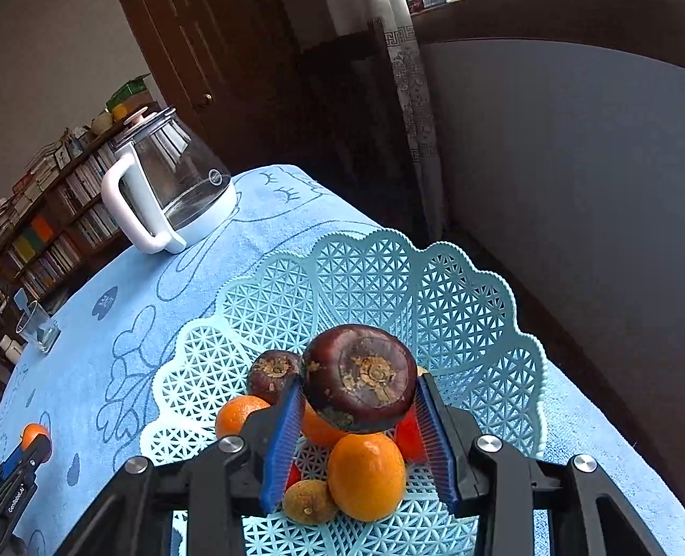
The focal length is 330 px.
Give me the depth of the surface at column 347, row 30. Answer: 86.8 cm
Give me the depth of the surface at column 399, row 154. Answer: 105.7 cm
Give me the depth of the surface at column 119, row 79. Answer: 124.8 cm
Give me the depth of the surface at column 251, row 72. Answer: 149.1 cm
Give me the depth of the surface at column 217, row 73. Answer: 144.3 cm
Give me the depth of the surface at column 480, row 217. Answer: 99.5 cm
